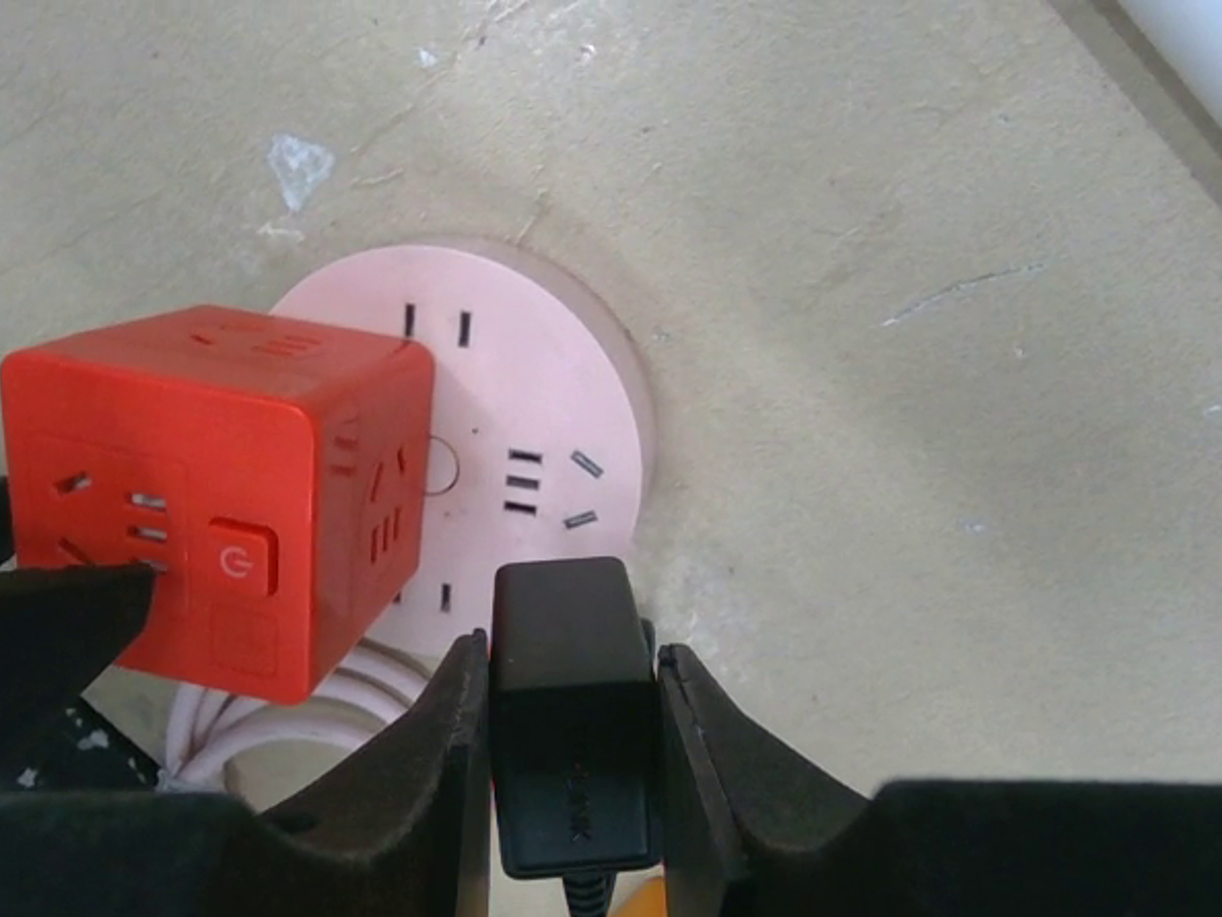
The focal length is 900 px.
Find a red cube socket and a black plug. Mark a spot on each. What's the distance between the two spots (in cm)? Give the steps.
Red cube socket: pixel (211, 427), depth ≈ 14.7 cm
Black plug: pixel (569, 668), depth ≈ 12.8 cm
Offset in the image plane ≈ 7.0 cm
Depth offset = 14.7 - 12.8 = 1.9 cm
Total distance = √(offset in the image plane² + depth offset²) = √(7.0² + 1.9²) = 7.3 cm
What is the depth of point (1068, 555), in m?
0.221
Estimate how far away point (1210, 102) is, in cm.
17.5
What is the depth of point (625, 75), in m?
0.201
